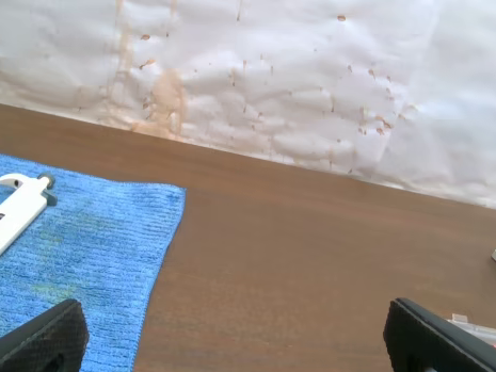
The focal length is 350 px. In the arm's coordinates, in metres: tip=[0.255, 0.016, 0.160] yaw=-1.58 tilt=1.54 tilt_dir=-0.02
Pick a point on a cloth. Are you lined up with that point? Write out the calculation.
Cloth: pixel (96, 265)
Going straight down, the gripper lands: below the image
Gap right in the image: about -0.103 m
Gap up in the image: about 0.176 m
Image right, in the arm's axes = (cos(yaw), sin(yaw)) = (cos(-1.58), sin(-1.58)) = (-0.009, -1.000)
Image up, in the arm's axes = (-sin(yaw), cos(yaw)) = (1.000, -0.009)
Move = gap right * image right + gap up * image up = -0.103 * (-0.009, -1.000) + 0.176 * (1.000, -0.009) = (0.177, 0.101) m
Target = tip + move = (0.255, 0.016) + (0.177, 0.101) = (0.432, 0.117) m
Length of the move = sqrt(0.177^2 + 0.101^2) = 0.204 m
Lined up (within 0.02 m)? 0.204 >= 0.02, so no
